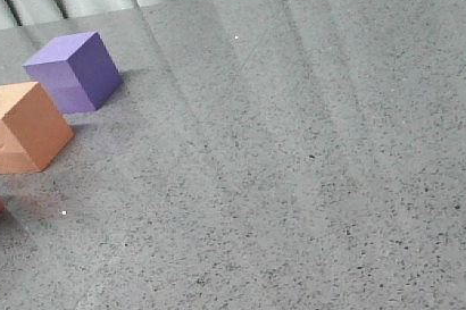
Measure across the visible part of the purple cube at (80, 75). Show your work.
True span ~ 8.2 cm
Opposite edges: (52, 41), (103, 102)
Apparent span = sqrt((103 - 52)**2 + (102 - 41)**2) = 80 px
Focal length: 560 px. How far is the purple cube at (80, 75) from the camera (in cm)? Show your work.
Distance from the camera = focal length * true span / apparent span = 560 * 8.2 / 80 = 57.4 cm
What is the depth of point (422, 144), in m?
0.40
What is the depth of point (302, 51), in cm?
56.1
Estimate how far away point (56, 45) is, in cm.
59.1
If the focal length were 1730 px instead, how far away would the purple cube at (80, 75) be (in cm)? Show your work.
Distance from the camera = focal length * true span / apparent span = 1730 * 8.2 / 80 = 177.3 cm
